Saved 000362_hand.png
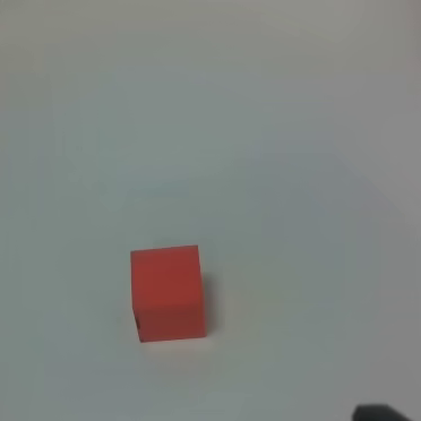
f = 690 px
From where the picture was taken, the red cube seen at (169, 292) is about 36.8 centimetres away.
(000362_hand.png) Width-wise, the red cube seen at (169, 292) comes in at 3.9 centimetres.
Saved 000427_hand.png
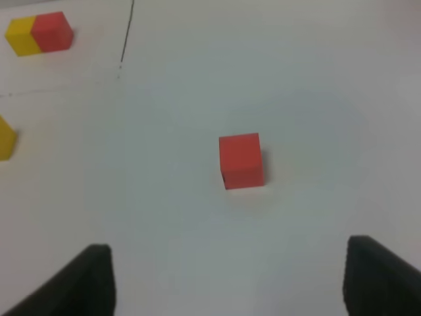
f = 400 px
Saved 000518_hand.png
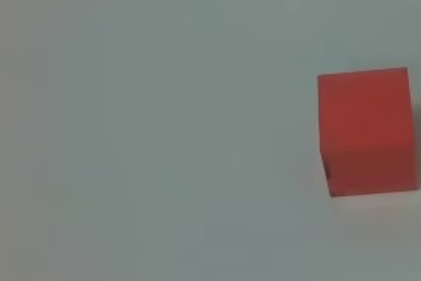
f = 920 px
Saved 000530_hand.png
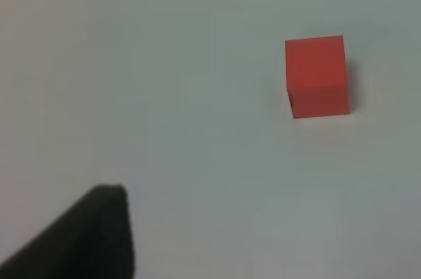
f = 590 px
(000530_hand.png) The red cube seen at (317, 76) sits 36.7 centimetres from the camera.
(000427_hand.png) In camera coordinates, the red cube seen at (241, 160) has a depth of 36.3 centimetres.
